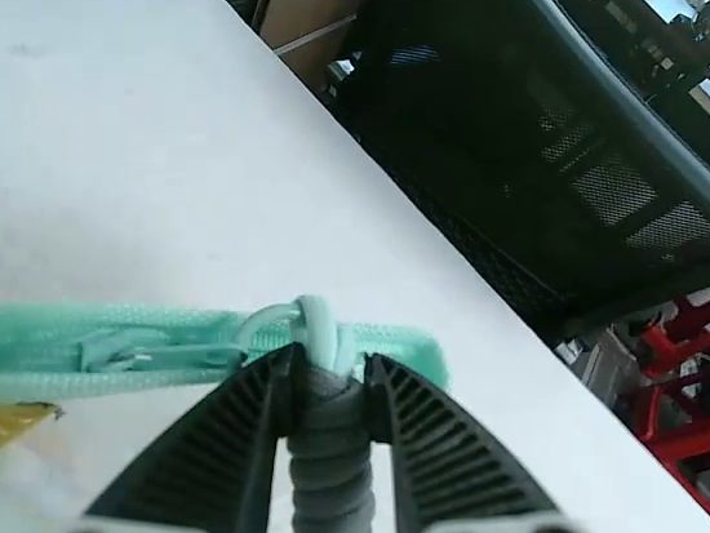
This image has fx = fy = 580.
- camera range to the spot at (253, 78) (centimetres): 51
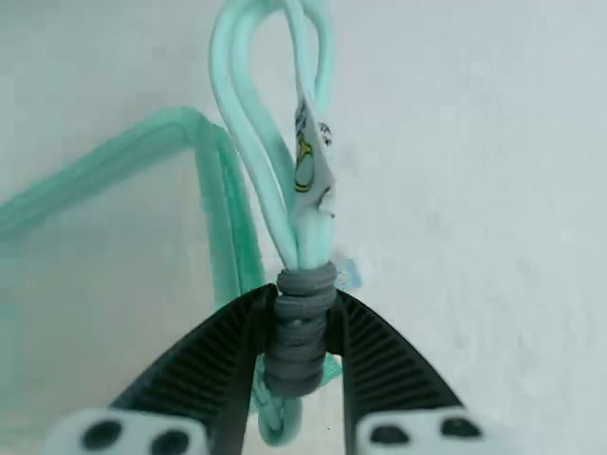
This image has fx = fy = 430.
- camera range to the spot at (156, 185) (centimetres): 26
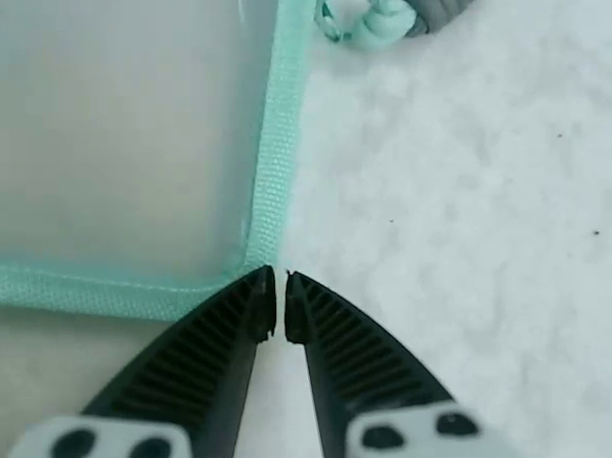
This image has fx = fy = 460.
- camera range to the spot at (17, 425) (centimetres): 13
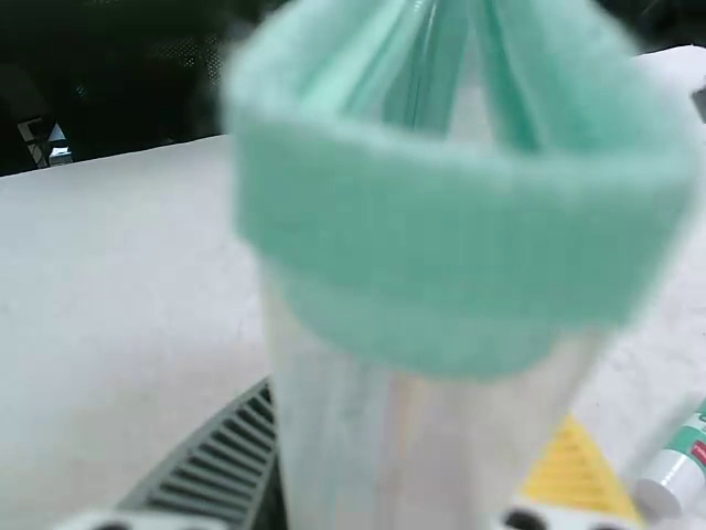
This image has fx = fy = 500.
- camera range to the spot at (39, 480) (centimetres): 23
